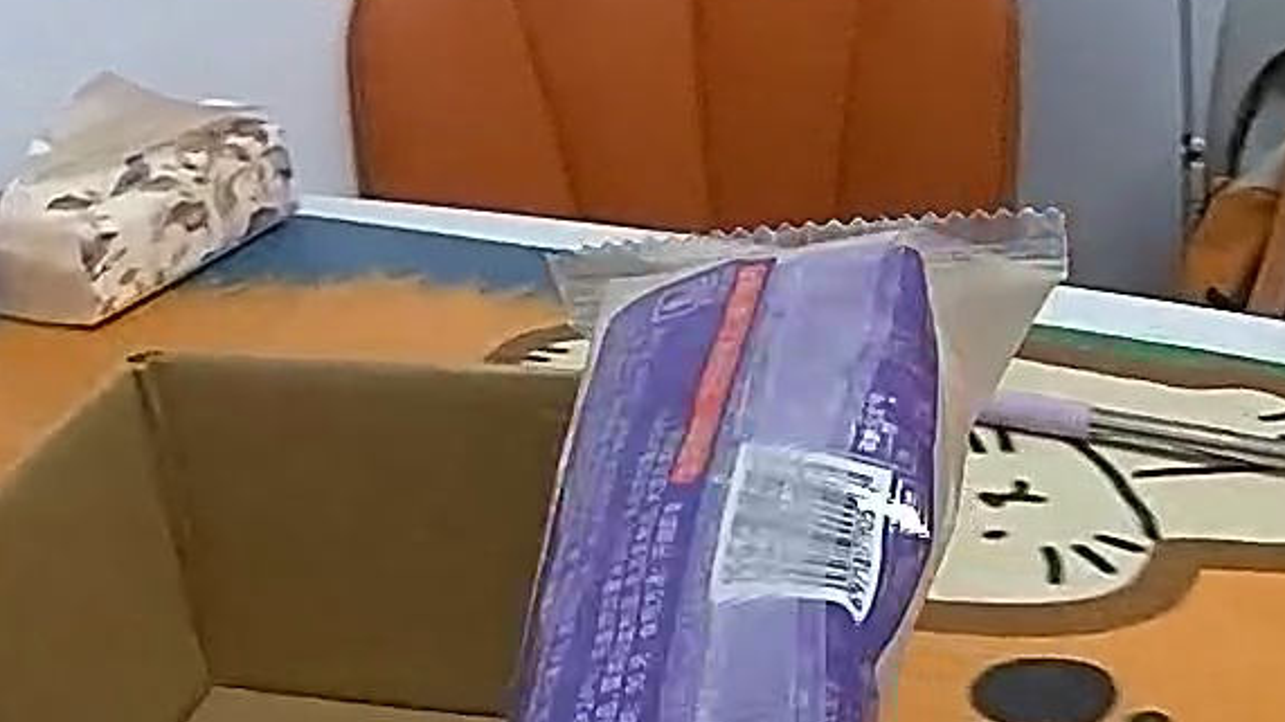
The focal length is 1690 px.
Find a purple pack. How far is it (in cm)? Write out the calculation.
Pixel: (725, 666)
Opposite edges: (524, 650), (878, 704)
Apparent span = sqrt((878 - 524)^2 + (704 - 650)^2) = 358 px
Actual span ≈ 2.9 cm
Depth = focal length * actual span / apparent span = 1690 * 2.9 / 358 = 13.7 cm
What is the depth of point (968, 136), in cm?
112.8
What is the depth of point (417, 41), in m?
1.19
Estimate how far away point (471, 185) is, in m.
1.22
